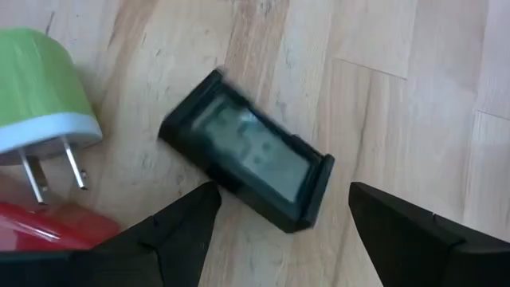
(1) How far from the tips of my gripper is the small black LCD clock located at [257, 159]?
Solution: 0.9 in
